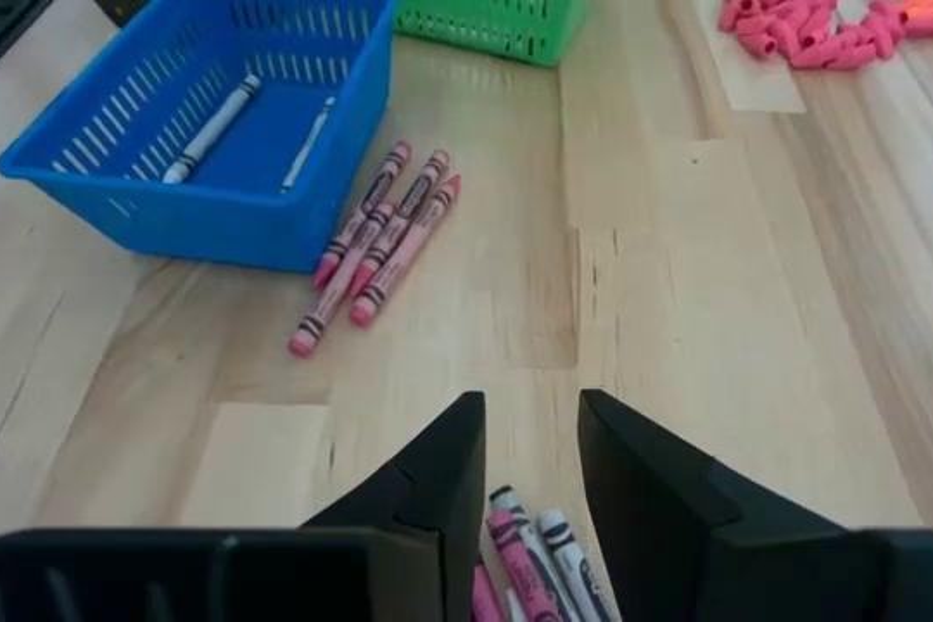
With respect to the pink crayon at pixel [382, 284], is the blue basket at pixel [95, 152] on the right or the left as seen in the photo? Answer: Left
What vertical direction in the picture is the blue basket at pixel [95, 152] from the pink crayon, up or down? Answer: Up
